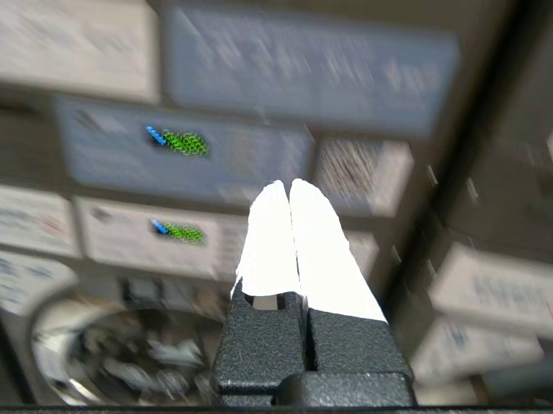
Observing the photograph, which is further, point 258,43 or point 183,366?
point 183,366

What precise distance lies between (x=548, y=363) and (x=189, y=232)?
59.7cm

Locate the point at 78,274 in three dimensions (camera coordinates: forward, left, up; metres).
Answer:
(0.552, 0.301, -0.102)

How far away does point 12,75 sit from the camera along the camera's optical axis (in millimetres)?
385

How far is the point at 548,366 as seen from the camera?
0.62 meters

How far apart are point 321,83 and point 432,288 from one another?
346 mm

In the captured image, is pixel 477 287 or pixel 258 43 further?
pixel 477 287

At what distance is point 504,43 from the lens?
1.314ft

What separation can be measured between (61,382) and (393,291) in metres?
0.68

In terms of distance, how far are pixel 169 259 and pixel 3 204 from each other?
0.775ft

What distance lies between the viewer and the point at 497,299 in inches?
21.19

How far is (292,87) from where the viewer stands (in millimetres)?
388

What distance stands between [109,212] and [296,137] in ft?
0.87

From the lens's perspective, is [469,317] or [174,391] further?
[174,391]

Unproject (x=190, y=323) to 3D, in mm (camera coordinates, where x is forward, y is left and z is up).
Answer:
(634, 147, -199)

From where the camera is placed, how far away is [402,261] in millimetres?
582

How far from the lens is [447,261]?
524mm

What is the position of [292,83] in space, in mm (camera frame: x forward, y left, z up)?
(386, -16, 127)

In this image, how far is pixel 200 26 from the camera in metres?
0.35

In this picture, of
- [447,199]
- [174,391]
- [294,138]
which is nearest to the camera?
[294,138]

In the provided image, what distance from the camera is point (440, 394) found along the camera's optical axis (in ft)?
2.25

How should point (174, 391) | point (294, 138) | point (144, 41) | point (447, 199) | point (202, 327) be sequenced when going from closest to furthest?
1. point (144, 41)
2. point (294, 138)
3. point (447, 199)
4. point (202, 327)
5. point (174, 391)

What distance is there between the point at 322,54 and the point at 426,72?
10.9 centimetres
